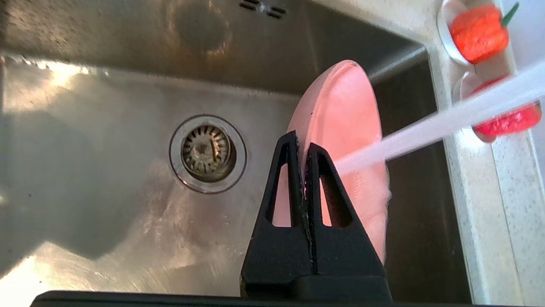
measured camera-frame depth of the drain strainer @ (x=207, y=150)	40.6 centimeters.
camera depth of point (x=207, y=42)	31.7 centimeters.
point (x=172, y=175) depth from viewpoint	37.3 centimeters.
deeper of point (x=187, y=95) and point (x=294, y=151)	Point (x=187, y=95).
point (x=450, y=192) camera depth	36.5 centimeters.
